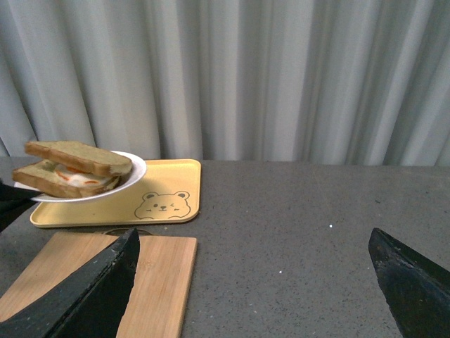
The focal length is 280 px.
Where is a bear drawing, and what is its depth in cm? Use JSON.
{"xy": [167, 205], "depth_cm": 55.4}
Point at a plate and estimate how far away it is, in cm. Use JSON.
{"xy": [138, 172], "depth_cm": 48.8}
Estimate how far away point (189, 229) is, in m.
0.50
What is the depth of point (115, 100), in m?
0.65
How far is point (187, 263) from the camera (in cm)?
40.2
